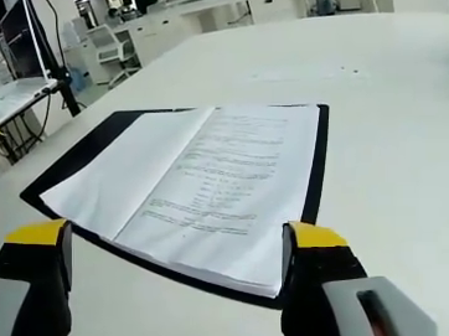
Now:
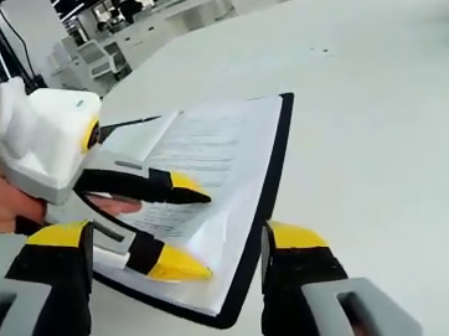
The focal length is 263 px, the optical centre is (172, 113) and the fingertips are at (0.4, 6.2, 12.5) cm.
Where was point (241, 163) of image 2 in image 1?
[285, 161]
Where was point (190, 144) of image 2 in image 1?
[232, 139]
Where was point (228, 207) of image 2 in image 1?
[278, 200]
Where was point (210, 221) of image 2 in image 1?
[261, 211]
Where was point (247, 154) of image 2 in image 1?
[291, 154]
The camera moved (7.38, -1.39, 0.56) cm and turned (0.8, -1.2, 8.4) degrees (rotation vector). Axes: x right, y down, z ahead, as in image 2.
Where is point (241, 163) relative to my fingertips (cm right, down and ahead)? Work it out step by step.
In image 1: (285, 161)
Lens distortion: too large to triangulate
Depth ~ 28.5 cm
Right of the camera ~ 7.7 cm
Down from the camera ~ 5.6 cm
Offset = (right, down, depth) - fingertips = (7.7, 5.6, 28.5) - (0.4, 6.2, 12.5) = (7.3, -0.6, 16.0) cm
If I closed now, would that point be between the fingertips? no
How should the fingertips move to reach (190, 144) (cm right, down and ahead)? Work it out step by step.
In image 1: (232, 139)
Lens distortion: small
With the camera's turn undone = (232, 139) rotated by (-0.8, 1.2, -8.4) degrees = (241, 133)
Shift in x = 241 - 190 = 51 px
Pixels from centre = 241 - 172 = 69 px
Depth = (focal length * move right - pixels from centre * move ahead) / shift = (263 * 7.38 - 69 * 0.56) / 51 = (1940.94 - 38.64) / 51 = 1902.3 / 51 = 37.3 cm
Right of the camera = (x - centre x) * depth / focal length = (190 - 172) * 37.3 / 263 = 2.6 cm
Down from the camera = (y - centre y) * depth / focal length = (144 - 113) * 37.3 / 263 = 4.4 cm
Offset = (right, down, depth) - fingertips = (2.6, 4.4, 37.3) - (0.4, 6.2, 12.5) = (2.2, -1.8, 24.8) cm
If I closed now, would that point be between the fingertips? no
